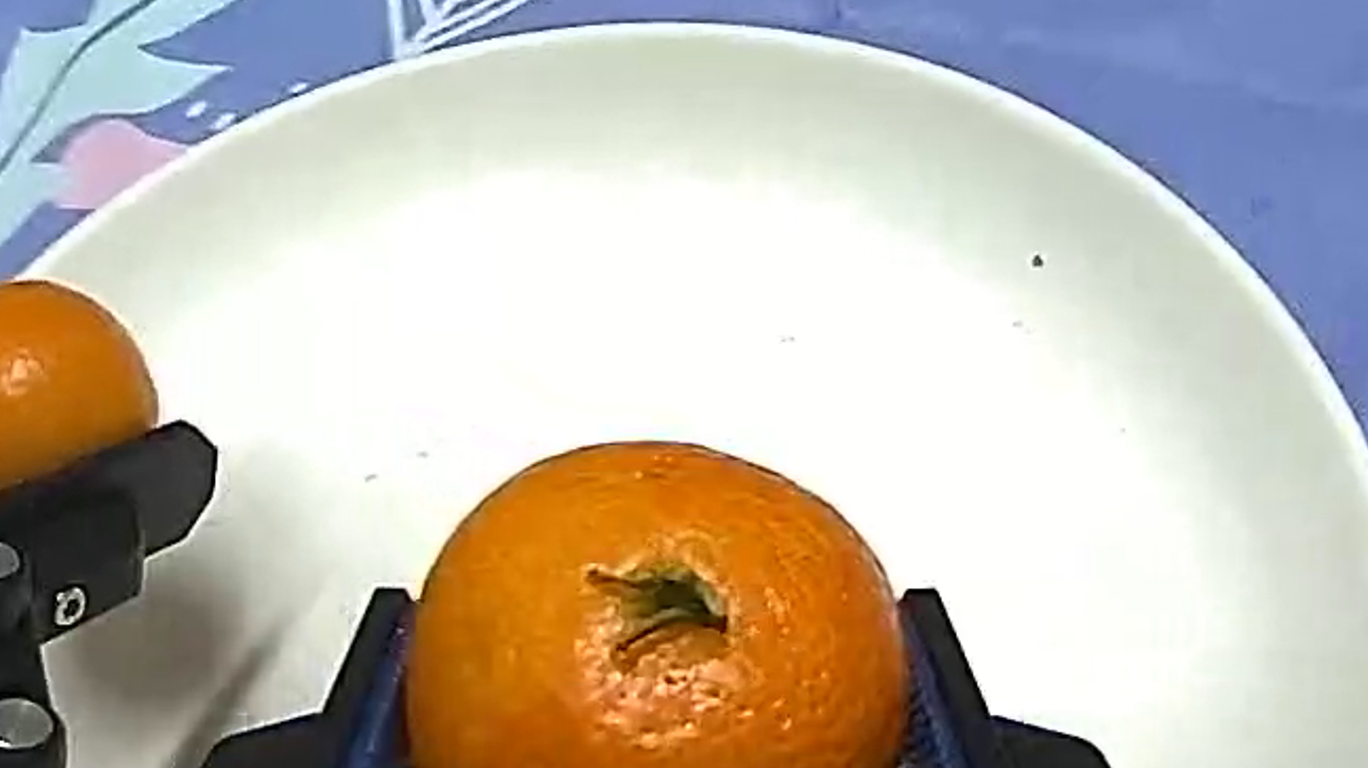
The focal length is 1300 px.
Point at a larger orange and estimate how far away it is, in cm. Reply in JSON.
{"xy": [655, 686], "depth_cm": 9.2}
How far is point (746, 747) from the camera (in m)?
0.091
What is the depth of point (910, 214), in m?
0.233
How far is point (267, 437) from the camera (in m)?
0.235
